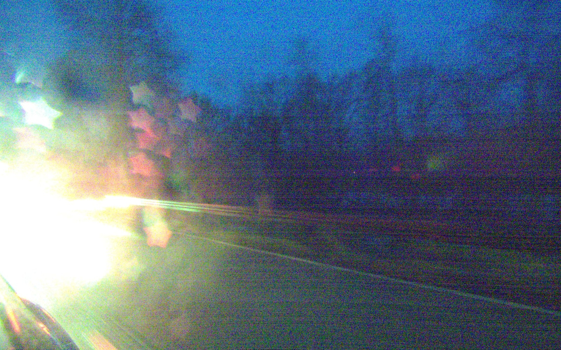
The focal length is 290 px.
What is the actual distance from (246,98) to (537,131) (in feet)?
121

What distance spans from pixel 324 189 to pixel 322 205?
414cm

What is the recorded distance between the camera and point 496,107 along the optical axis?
25.1 m

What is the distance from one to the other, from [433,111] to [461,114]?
10.5ft

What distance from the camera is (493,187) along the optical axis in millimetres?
22047

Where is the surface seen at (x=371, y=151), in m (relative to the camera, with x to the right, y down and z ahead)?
(17.64, -4.11, 53.95)

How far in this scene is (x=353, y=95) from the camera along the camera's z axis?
1370 millimetres

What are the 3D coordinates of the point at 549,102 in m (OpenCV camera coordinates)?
(25.85, -6.55, 27.58)

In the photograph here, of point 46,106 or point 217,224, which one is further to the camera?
point 46,106

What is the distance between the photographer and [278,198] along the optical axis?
54926 millimetres

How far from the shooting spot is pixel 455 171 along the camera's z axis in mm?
22839

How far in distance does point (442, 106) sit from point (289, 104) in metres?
34.5

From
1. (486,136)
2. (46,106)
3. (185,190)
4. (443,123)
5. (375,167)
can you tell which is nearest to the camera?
(486,136)

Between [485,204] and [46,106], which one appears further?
[46,106]

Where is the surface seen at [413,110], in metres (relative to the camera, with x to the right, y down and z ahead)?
(15.51, -6.90, 32.83)

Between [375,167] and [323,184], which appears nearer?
[323,184]

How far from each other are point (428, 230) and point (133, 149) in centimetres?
6418

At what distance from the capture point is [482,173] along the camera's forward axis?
896 inches

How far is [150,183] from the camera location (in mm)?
60028

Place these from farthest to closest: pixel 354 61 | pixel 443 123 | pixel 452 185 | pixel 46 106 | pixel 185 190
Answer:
1. pixel 185 190
2. pixel 46 106
3. pixel 443 123
4. pixel 452 185
5. pixel 354 61

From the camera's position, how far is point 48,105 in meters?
32.8

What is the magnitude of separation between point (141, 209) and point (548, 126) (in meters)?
31.1

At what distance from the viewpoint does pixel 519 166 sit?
906 inches
